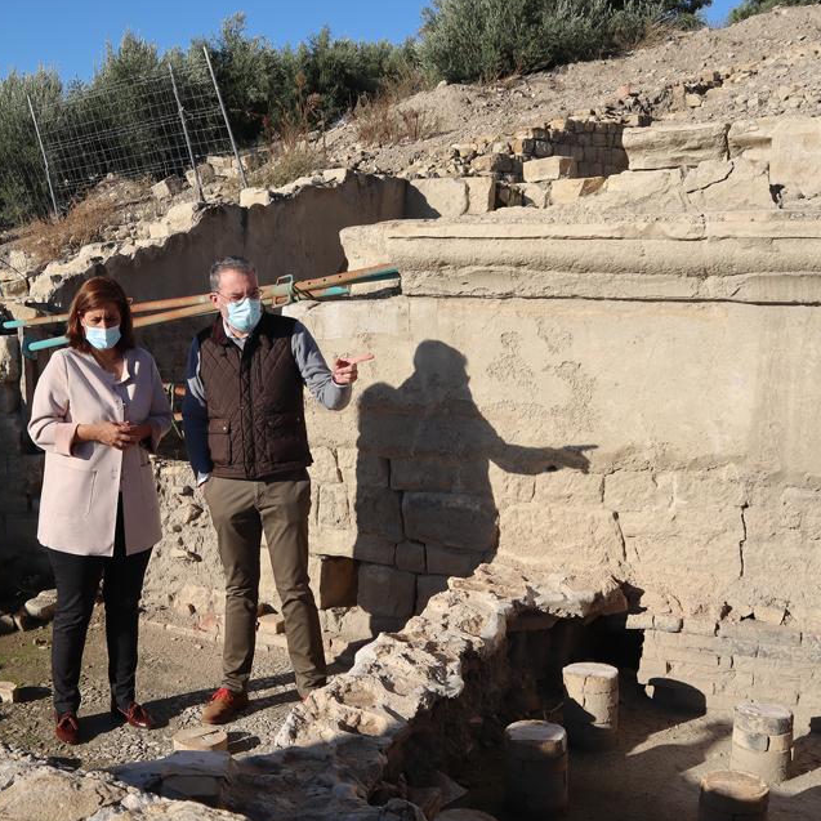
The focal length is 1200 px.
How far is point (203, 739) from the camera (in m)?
4.348
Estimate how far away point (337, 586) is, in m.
5.922
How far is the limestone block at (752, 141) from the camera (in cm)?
550.0
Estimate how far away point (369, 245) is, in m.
6.805
